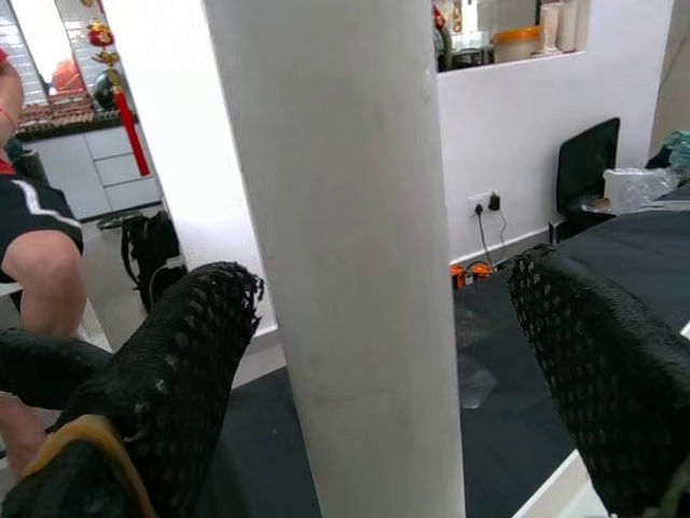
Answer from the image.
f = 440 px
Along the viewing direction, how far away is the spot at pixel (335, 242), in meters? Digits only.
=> 0.070
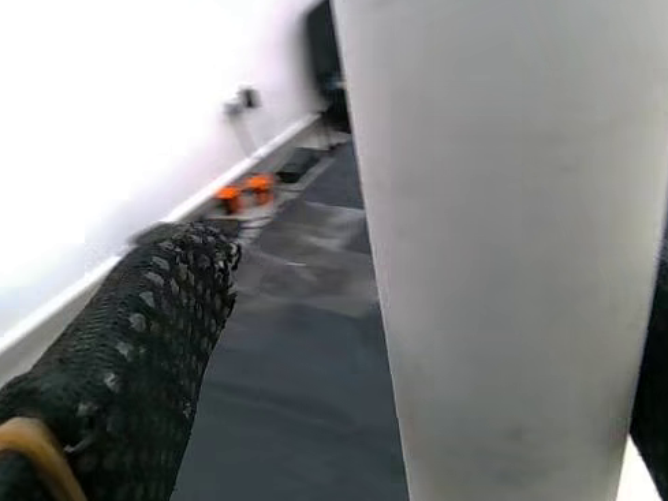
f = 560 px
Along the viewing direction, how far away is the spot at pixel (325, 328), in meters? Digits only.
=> 0.309
